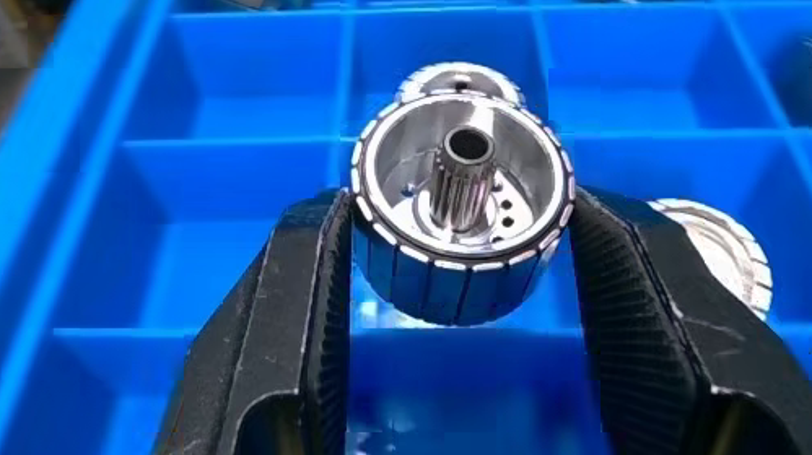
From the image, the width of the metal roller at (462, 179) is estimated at 3.1 centimeters.
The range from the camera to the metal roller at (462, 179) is 9.0 centimeters.
